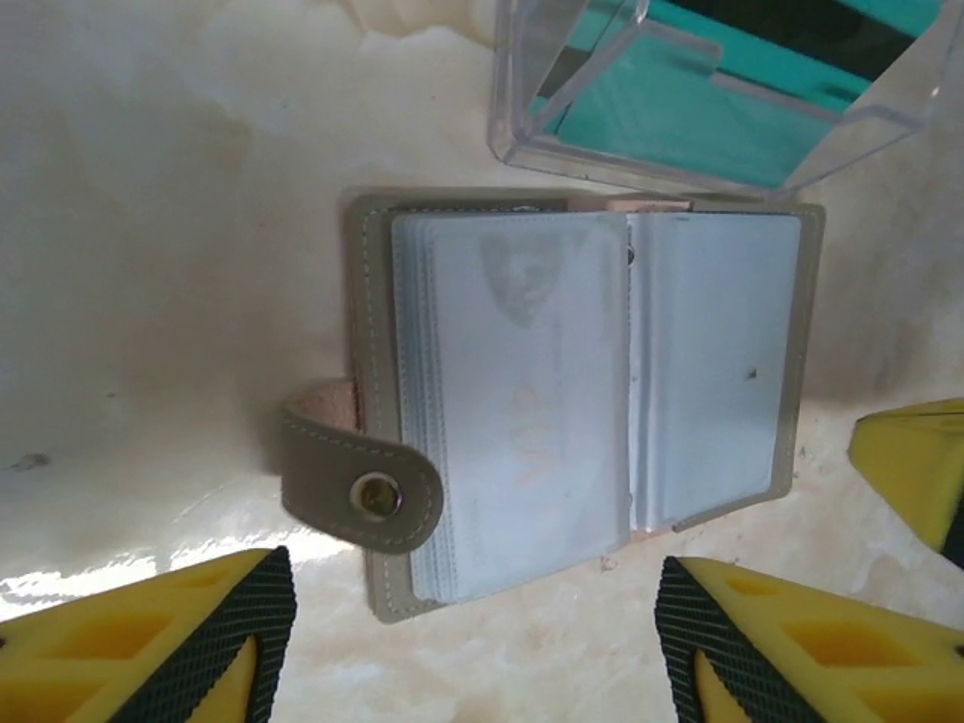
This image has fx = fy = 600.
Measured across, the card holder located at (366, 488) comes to 10.1 cm.
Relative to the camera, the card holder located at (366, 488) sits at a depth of 11.3 cm.
